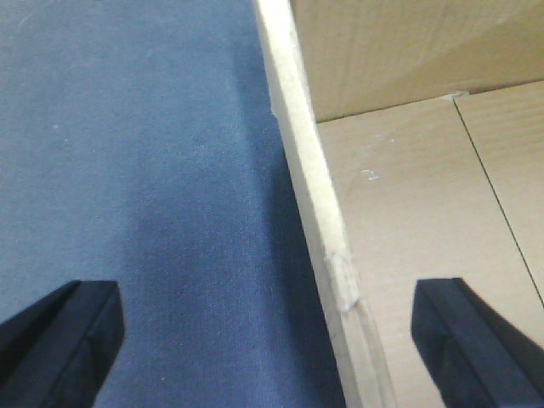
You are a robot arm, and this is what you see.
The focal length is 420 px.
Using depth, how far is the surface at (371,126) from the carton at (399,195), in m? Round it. 0.06 m
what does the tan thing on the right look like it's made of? it looks like it's made of cardboard.
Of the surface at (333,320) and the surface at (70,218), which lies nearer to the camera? the surface at (333,320)
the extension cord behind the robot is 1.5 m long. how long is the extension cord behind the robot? the extension cord is 1.5 m long.
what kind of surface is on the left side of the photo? a dark blue, speckled surface
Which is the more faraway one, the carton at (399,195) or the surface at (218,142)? the surface at (218,142)
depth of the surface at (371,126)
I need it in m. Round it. 0.35 m
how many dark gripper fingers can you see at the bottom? two of them
